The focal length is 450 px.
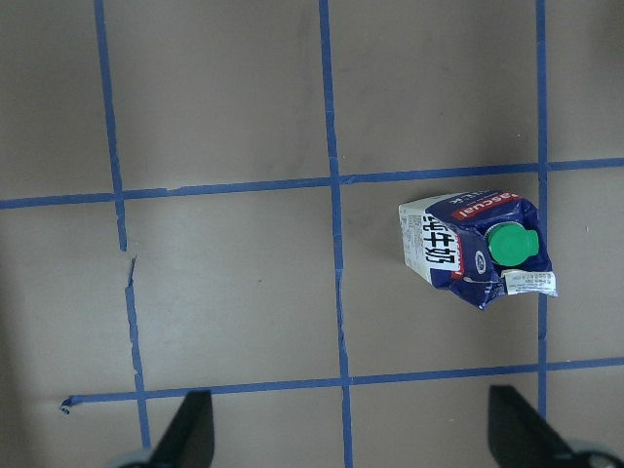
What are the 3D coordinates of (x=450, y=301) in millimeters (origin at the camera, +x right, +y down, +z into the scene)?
(160, 79, 531)

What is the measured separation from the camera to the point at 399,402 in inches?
21.52

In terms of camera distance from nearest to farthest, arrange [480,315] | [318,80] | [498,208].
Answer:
[498,208]
[318,80]
[480,315]

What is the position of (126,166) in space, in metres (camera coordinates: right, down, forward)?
(-0.209, -0.076, 0.505)

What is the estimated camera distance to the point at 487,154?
50.9 cm

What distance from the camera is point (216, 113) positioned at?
498mm

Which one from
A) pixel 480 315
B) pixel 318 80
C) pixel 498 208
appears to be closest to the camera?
pixel 498 208

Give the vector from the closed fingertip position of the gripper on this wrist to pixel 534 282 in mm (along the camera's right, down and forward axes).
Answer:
(146, -23, 163)

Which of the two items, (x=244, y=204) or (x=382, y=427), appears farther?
(x=382, y=427)

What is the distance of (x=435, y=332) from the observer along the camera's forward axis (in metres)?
0.54

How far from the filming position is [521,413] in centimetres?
12.5

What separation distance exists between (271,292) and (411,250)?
6.60 inches

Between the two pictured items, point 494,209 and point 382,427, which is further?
point 382,427

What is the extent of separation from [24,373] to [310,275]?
36.0 cm

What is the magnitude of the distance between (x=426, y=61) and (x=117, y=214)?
38.3 centimetres

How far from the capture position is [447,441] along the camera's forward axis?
55.4cm

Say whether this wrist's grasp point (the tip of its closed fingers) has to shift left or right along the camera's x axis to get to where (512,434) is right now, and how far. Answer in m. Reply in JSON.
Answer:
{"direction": "right", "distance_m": 0.044}

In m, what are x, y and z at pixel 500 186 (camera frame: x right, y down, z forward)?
(0.211, -0.054, 0.514)

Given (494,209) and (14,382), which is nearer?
(494,209)

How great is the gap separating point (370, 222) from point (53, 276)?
0.37 meters

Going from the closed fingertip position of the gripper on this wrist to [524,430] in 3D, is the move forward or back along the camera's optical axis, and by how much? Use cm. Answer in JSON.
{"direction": "back", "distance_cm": 4.0}

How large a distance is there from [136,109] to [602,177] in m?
0.53

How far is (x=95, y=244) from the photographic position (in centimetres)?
51.6

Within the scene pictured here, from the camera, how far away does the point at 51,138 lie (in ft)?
1.64

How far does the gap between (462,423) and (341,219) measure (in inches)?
11.45

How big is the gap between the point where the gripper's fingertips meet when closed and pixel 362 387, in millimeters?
406

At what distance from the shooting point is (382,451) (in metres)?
0.56
